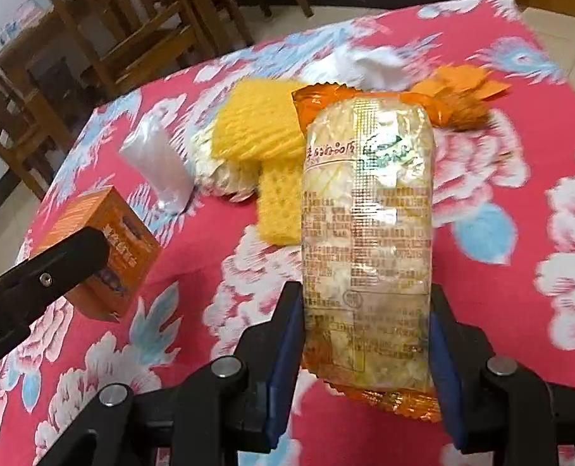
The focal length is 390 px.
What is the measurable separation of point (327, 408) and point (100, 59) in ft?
3.944

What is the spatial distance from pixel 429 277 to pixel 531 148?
164mm

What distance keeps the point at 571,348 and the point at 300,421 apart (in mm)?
131

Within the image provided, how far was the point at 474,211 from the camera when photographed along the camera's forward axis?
0.196 metres

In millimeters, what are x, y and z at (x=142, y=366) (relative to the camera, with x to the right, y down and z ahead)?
(-95, 85, 227)

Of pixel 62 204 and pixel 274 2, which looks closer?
pixel 62 204

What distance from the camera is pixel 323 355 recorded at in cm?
11.7

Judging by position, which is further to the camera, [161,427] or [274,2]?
[274,2]

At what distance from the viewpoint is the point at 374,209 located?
0.104 meters

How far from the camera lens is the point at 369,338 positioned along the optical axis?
0.107 m

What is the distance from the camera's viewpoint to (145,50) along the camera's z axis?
110.4 cm

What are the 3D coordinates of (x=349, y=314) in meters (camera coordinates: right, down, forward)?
(0.017, 0.024, 0.109)

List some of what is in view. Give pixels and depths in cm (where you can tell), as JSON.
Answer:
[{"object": "clear plastic bag", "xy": [155, 161]}, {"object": "orange wrapper", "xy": [458, 101], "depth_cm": 21.5}]

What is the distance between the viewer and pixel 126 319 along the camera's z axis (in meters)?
0.256

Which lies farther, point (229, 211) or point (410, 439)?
point (229, 211)

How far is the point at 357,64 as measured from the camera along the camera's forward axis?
0.858 ft

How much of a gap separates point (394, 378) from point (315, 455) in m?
0.084

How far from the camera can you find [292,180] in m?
0.229
